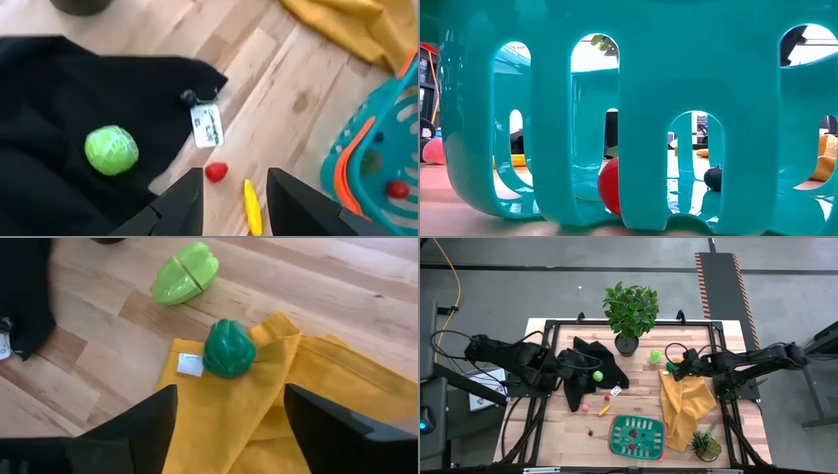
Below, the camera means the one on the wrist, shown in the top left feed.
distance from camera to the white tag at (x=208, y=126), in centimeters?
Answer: From the viewpoint of this photo, the white tag at (x=208, y=126) is 37.1 cm away.
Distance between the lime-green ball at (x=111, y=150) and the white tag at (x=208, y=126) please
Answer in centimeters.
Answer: The direct distance between the lime-green ball at (x=111, y=150) and the white tag at (x=208, y=126) works out to 12.3 cm.
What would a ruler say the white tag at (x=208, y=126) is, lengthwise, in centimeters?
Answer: The true length of the white tag at (x=208, y=126), not its pixel size, is 5.3 cm.
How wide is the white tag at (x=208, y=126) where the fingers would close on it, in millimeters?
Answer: The white tag at (x=208, y=126) measures 35 mm across.
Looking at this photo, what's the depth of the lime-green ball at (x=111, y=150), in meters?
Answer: The camera is separated from the lime-green ball at (x=111, y=150) by 0.295 m.
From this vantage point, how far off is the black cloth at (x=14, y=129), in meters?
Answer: From the viewpoint of this photo, the black cloth at (x=14, y=129) is 0.283 m away.
